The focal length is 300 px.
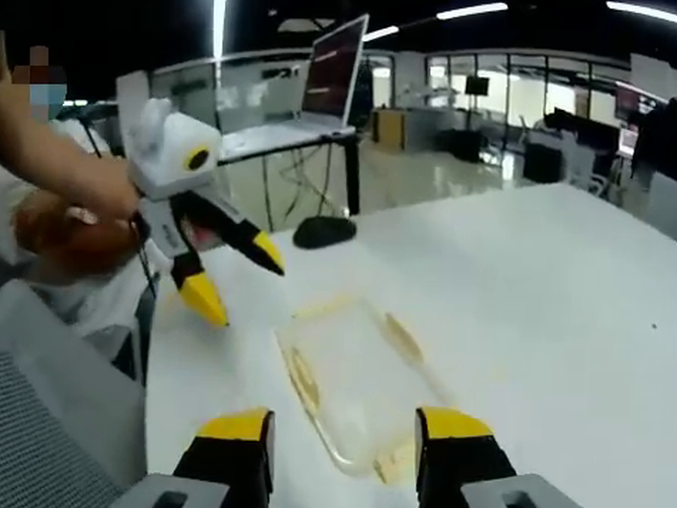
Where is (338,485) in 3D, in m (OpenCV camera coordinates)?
(0.000, 0.161, 0.165)

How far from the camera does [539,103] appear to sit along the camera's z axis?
385.4 centimetres

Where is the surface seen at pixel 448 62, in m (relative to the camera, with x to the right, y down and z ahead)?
(2.036, -3.627, 4.586)

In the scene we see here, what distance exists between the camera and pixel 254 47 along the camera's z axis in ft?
13.78

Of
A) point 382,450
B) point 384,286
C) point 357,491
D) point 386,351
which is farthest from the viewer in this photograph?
point 384,286

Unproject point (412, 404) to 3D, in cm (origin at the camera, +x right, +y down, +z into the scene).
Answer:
(6.1, 12.3, 22.2)

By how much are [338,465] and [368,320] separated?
6.41 inches

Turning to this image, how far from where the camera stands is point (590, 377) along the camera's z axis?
208 mm

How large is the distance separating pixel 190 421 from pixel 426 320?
0.26 m

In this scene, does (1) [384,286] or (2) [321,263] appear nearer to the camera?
(1) [384,286]

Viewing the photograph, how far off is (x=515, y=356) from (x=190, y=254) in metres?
0.32

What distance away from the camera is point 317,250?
45.6 cm

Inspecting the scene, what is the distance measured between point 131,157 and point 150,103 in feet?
0.16

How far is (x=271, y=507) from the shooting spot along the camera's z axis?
14.9 cm

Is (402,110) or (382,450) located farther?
(402,110)

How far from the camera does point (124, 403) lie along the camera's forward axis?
0.21 metres

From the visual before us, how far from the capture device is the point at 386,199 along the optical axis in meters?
2.66

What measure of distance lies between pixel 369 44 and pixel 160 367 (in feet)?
19.15

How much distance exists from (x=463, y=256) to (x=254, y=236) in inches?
11.85

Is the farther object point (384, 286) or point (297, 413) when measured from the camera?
point (384, 286)

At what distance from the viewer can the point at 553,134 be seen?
122.67 inches

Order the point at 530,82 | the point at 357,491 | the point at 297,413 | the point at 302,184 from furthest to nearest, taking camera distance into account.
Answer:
1. the point at 530,82
2. the point at 302,184
3. the point at 297,413
4. the point at 357,491

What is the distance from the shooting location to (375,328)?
305 millimetres
